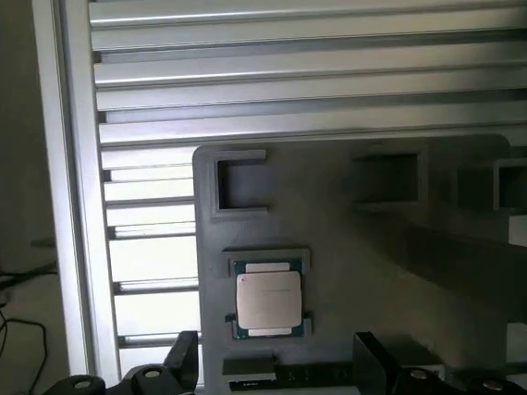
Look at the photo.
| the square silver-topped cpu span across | 0.041 meters |
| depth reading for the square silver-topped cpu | 0.232 meters |
